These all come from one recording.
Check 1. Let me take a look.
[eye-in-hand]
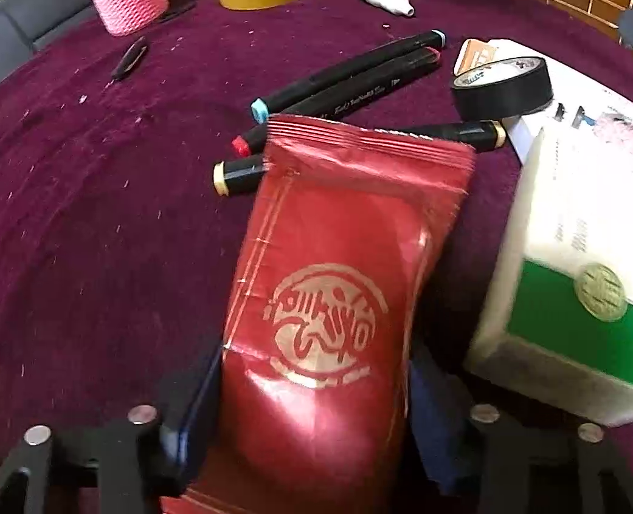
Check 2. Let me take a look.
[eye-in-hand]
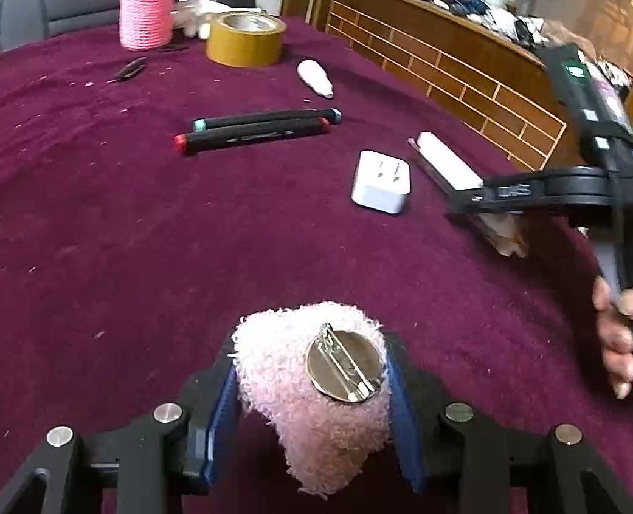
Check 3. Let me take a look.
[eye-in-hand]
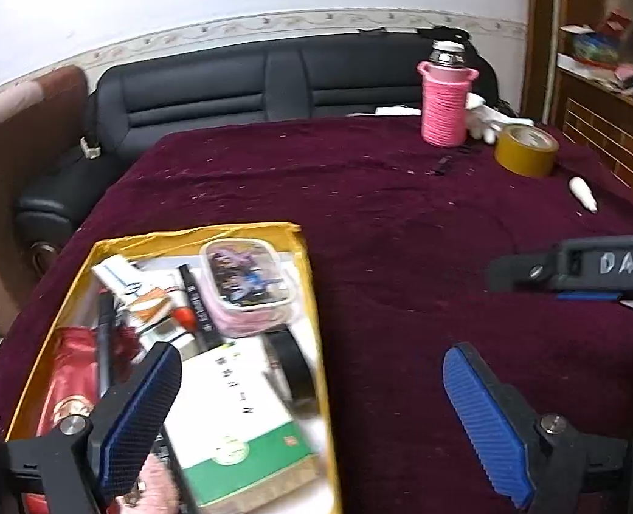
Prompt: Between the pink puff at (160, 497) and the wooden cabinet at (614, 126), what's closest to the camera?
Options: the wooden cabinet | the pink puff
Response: the pink puff

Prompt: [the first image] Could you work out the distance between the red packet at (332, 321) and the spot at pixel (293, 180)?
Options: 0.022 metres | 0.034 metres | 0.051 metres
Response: 0.051 metres

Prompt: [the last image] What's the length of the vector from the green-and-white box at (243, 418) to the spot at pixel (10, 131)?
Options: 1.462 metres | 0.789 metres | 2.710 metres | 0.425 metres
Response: 1.462 metres

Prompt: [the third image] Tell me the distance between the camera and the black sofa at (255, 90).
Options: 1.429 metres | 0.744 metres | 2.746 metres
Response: 1.429 metres

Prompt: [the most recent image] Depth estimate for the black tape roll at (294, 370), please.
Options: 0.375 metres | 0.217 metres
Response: 0.217 metres

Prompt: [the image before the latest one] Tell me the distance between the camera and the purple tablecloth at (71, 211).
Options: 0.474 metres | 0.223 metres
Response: 0.223 metres

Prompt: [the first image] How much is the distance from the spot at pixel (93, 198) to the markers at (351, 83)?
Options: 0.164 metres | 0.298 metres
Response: 0.164 metres

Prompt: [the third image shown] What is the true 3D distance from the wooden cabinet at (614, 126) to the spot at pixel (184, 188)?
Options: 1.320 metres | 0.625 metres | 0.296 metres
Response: 1.320 metres

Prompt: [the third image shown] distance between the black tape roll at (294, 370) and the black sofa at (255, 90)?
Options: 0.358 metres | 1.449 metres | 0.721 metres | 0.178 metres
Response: 1.449 metres

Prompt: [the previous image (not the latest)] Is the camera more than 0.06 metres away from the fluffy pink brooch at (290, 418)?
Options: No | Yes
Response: Yes

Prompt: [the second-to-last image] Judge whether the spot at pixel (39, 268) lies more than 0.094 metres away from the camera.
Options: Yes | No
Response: Yes

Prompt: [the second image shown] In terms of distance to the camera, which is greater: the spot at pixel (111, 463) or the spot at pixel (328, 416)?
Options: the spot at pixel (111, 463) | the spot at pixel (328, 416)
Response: the spot at pixel (328, 416)

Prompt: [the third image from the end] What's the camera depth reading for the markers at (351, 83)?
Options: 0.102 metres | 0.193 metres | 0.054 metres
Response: 0.193 metres

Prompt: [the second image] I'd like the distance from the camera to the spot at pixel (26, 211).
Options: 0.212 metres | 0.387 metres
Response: 0.212 metres

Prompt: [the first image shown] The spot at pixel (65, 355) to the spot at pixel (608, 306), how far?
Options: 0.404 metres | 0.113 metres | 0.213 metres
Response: 0.213 metres

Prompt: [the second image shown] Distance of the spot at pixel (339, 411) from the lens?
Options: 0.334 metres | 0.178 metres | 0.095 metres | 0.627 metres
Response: 0.095 metres

